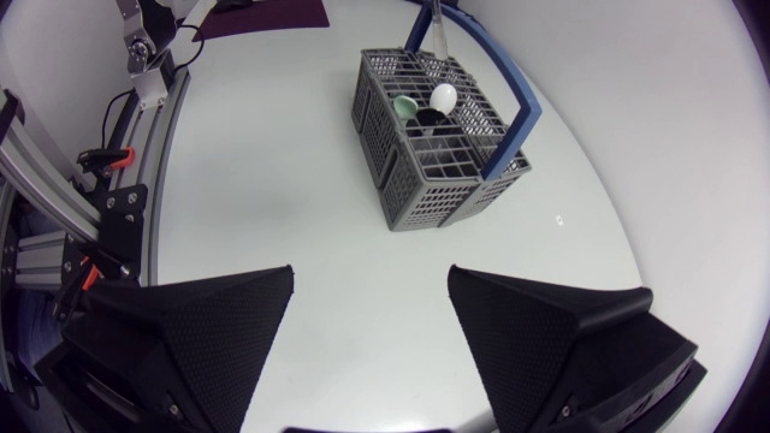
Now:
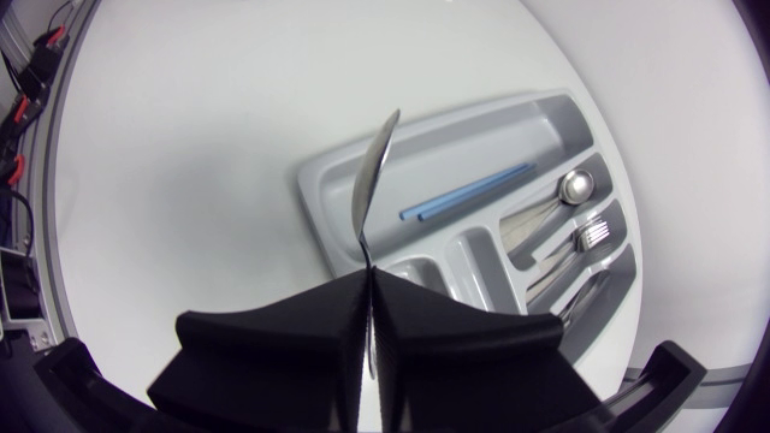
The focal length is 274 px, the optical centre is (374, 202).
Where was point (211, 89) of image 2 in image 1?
[382, 368]
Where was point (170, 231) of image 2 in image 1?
out of view
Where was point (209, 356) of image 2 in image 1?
on the gripper
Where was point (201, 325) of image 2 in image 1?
on the gripper
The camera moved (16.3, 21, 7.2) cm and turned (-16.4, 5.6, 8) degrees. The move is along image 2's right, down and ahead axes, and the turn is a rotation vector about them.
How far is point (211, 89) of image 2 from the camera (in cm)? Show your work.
Same point in image 1: (382, 368)
Lens distortion: too large to triangulate
Depth by eye ≈ 22.0 cm
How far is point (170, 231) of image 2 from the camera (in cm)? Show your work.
Same point in image 1: out of view, so can't triangulate
Depth by eye ≈ 18.2 cm
